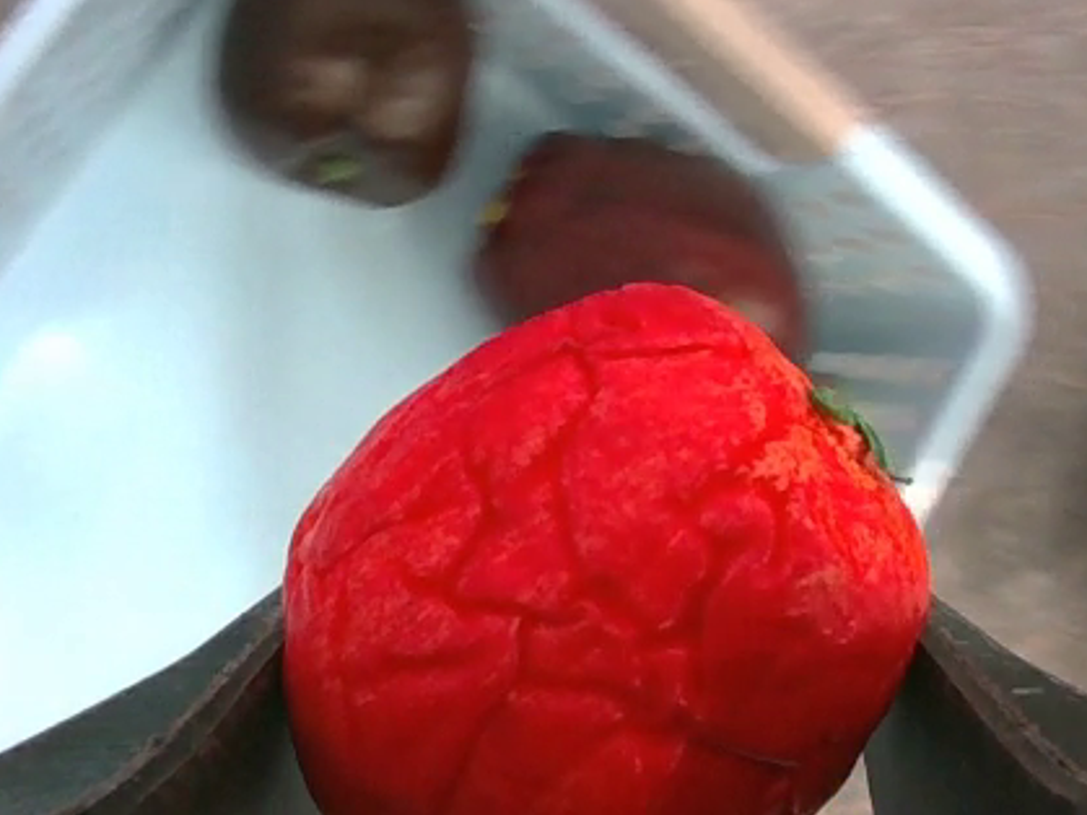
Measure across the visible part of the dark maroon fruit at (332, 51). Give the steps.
True span ≈ 5.2 cm
Edges: (228, 21), (464, 90)
Apparent span = √((464 - 228)² + (90 - 21)²) = 246 px
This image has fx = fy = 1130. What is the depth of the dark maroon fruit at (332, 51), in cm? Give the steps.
Distance from the camera = focal length · true span / apparent span = 1130 · 5.2 / 246 = 23.9 cm
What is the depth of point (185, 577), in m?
0.28
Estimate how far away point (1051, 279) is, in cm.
38.5
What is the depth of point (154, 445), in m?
0.28
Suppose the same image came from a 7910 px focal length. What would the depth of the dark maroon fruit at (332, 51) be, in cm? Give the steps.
Distance from the camera = focal length · true span / apparent span = 7910 · 5.2 / 246 = 167.2 cm
